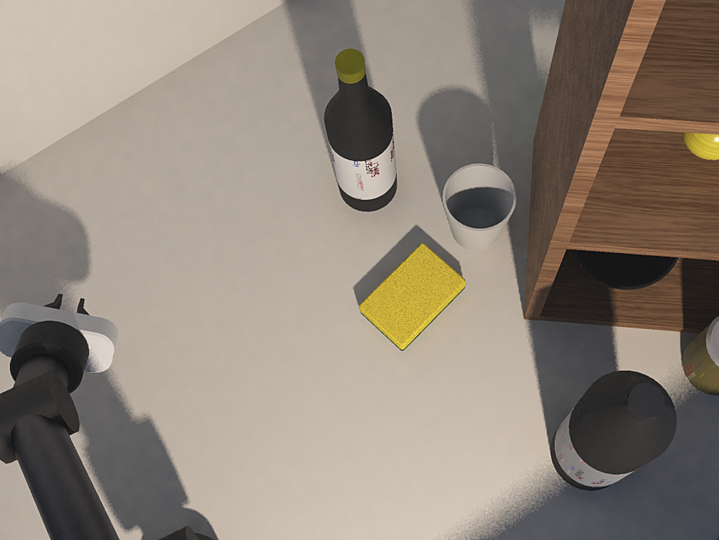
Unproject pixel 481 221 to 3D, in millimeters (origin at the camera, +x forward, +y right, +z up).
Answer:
(1198, 154, 62)

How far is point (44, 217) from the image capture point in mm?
1247

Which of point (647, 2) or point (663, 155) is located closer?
point (647, 2)

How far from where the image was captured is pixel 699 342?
1052 millimetres

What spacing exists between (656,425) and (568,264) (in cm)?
35.3

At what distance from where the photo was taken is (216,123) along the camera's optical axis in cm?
127.4

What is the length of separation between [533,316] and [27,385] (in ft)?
1.898

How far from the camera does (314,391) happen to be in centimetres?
114.6

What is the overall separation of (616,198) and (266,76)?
1.862 feet

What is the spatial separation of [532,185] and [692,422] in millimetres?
342

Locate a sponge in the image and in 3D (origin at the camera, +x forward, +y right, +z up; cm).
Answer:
(412, 296), at (114.9, 6.4, -3.2)

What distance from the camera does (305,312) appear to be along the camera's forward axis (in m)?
1.179

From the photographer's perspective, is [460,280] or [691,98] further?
[460,280]

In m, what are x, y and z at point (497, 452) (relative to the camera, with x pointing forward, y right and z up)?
(1.108, 0.162, -0.213)

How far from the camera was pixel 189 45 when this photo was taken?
128.2 cm

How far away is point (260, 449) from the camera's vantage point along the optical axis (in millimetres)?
1128

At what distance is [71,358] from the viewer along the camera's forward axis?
98.6cm

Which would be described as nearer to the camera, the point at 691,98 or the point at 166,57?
the point at 691,98
